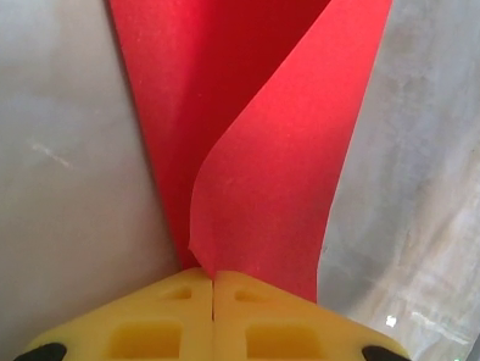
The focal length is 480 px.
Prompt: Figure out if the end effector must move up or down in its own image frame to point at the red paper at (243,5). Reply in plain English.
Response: Go up.

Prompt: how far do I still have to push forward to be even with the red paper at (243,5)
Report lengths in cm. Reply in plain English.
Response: Looks like 1.5 cm.

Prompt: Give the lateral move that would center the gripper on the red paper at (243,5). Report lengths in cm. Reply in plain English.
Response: Looks like 0.5 cm to the right.

